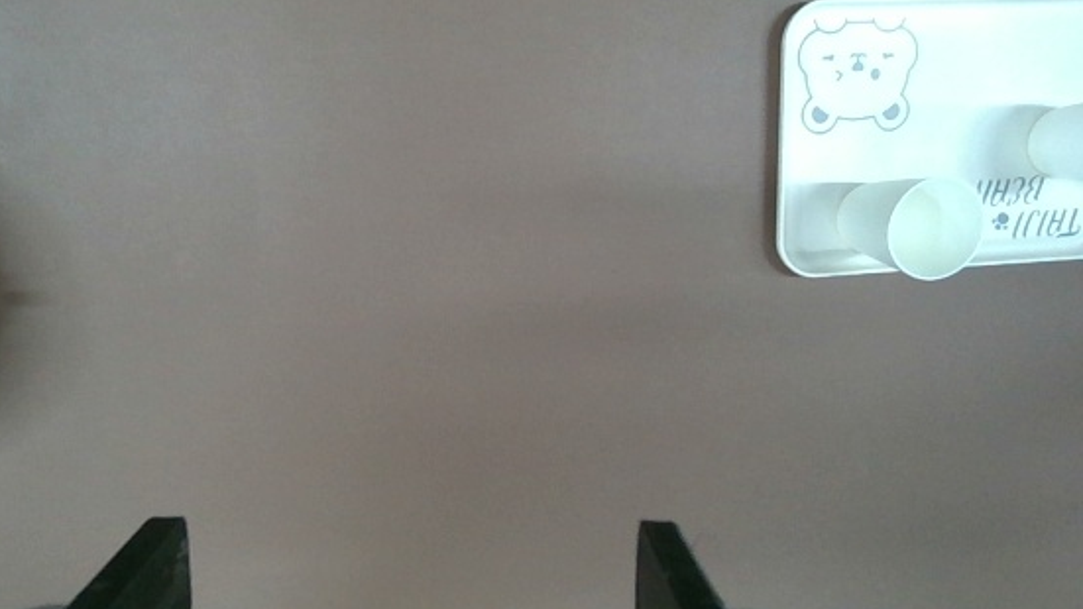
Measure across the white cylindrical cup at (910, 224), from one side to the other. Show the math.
Physical size ≈ 7.2 cm
Opposite edges: (910, 179), (910, 276)
Apparent size = 276 − 179 = 97 px
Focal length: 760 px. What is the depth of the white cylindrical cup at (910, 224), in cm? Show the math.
Distance = focal length × physical size ÷ apparent size = 760 × 7.2 ÷ 97 = 56.4 cm
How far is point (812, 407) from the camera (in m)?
0.662
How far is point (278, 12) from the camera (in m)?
0.559
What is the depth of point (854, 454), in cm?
67.4
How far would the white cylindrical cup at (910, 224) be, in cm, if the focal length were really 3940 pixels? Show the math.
Distance = focal length × physical size ÷ apparent size = 3940 × 7.2 ÷ 97 = 292.5 cm
